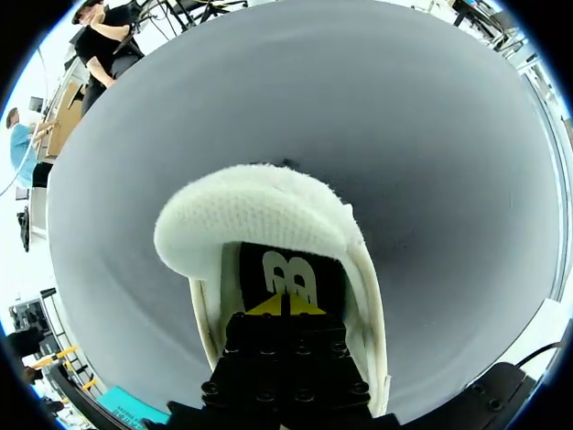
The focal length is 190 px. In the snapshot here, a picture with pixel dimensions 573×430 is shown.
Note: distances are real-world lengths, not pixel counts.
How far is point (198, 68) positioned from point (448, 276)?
347 mm

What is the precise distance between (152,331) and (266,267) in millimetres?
198

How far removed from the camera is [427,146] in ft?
0.43

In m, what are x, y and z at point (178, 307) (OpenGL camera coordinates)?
(-0.108, -0.092, -0.156)

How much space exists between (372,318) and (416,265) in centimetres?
10.6

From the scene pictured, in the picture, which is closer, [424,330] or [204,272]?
[204,272]

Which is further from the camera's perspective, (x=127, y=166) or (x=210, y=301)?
(x=127, y=166)

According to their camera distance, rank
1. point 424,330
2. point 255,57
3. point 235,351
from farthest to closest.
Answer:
point 255,57, point 424,330, point 235,351

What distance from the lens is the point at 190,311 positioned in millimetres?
154

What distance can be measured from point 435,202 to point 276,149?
0.14m

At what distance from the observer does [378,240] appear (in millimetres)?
136

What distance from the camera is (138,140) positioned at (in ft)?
0.56

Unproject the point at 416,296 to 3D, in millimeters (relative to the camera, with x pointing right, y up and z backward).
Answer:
(114, -71, -130)

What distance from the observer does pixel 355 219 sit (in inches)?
5.48

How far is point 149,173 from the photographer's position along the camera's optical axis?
0.538 feet

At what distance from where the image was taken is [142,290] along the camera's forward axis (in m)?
0.16

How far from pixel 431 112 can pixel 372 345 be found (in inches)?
8.03

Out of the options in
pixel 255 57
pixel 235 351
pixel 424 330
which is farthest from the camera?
pixel 255 57

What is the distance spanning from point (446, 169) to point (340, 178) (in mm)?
108

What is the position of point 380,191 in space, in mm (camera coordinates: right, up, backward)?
(73, 19, -137)

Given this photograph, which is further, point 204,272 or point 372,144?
point 372,144

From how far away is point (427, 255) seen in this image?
130mm

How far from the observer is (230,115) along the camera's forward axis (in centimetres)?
15.4
